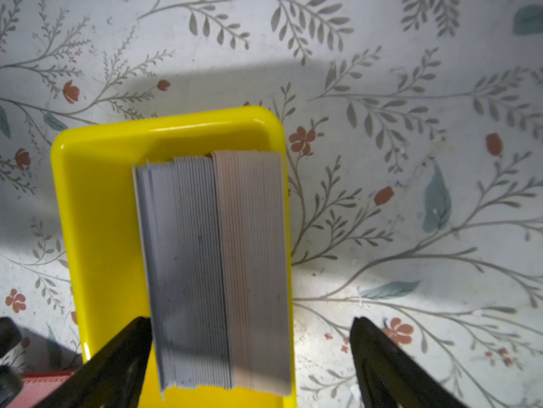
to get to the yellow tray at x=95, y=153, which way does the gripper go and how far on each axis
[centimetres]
6.6 left; 6.2 up; 2.8 forward

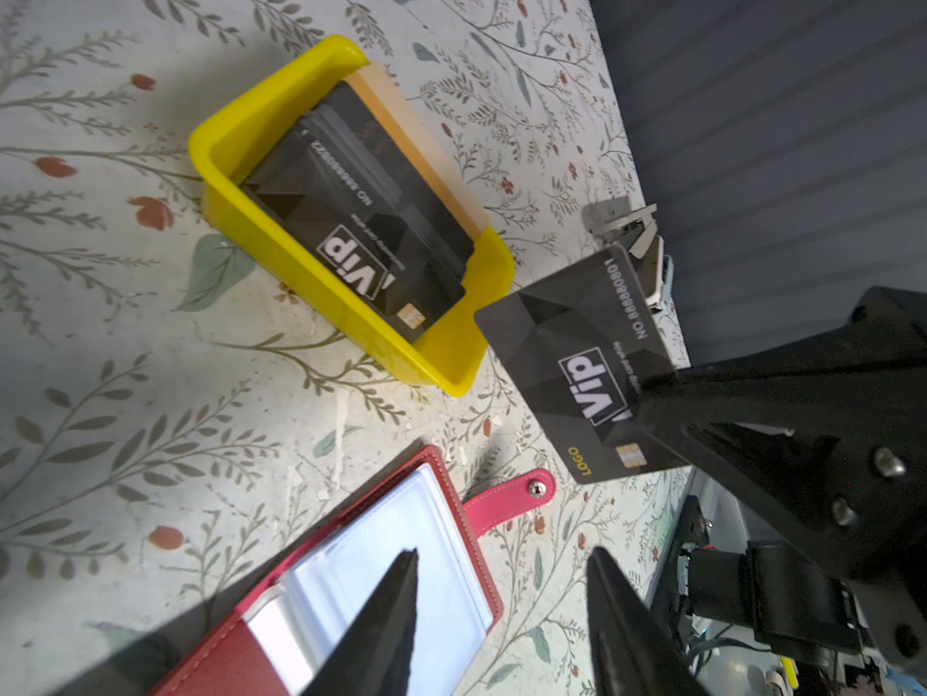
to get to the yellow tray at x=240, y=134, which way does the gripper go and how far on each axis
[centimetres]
8.6 left; 8.9 up; 8.4 forward

